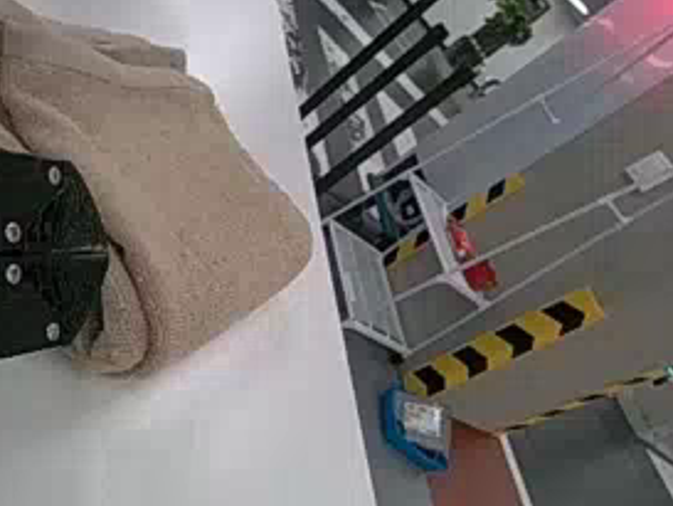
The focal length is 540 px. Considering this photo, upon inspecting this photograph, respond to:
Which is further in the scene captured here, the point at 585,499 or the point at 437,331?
the point at 585,499

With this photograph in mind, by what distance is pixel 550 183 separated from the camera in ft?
7.286

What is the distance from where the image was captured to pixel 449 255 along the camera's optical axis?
2.017 metres

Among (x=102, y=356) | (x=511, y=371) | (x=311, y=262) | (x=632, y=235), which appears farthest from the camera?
(x=511, y=371)

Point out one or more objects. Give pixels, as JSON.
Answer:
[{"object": "towel", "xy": [173, 191]}]

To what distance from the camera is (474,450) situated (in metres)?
2.476

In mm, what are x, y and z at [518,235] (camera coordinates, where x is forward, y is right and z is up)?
(2216, 722, 69)

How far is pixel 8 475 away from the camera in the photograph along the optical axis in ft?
0.607

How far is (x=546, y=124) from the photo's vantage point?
2.339 m

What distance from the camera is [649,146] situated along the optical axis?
2.020 m

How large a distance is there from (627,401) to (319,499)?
259.72 inches

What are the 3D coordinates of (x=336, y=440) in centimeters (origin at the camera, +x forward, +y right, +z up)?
(34.8, -0.1, -12.1)

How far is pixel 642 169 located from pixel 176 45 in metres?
1.952

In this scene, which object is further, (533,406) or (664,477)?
(664,477)

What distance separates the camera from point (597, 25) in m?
2.431

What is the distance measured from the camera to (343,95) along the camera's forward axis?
3976 mm

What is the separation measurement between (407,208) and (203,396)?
8.126 feet

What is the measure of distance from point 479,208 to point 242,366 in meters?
2.201
